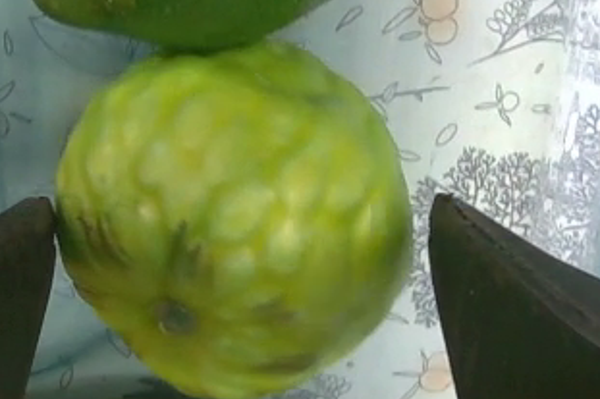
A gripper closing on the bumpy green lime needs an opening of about 6.6 centimetres.
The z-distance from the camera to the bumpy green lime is 12.5 centimetres.
